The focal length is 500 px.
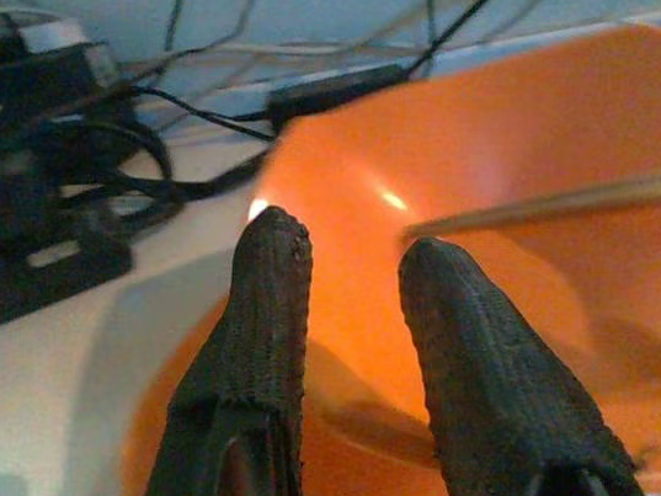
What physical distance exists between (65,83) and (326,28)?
0.773ft

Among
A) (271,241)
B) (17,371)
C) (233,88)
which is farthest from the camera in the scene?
(233,88)

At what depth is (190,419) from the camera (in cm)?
6.2

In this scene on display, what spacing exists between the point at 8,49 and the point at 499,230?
432 mm

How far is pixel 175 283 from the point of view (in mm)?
275

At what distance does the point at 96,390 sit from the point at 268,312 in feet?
0.58

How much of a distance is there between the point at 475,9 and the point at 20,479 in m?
0.42

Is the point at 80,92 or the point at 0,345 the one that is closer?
the point at 0,345

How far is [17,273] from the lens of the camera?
0.27m

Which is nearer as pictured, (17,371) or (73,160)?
(17,371)

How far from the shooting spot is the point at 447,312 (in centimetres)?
7.8

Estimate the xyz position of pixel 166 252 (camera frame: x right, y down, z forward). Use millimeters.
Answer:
(-101, 3, 307)

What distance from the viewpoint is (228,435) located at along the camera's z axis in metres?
0.06

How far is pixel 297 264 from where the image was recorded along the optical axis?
9.0 cm

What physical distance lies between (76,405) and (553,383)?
203 millimetres

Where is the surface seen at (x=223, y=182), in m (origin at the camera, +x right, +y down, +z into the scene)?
(-0.079, -0.048, 0.366)

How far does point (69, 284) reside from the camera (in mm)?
279

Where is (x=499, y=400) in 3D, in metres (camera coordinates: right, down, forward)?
(0.021, 0.019, 0.062)

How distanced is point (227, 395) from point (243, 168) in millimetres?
326

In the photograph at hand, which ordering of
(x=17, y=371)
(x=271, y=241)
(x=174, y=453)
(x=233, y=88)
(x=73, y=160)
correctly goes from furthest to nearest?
(x=233, y=88) > (x=73, y=160) > (x=17, y=371) > (x=271, y=241) > (x=174, y=453)

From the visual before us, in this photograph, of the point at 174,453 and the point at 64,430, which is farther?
the point at 64,430

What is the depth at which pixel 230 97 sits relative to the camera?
489mm

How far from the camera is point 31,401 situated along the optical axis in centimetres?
21.5
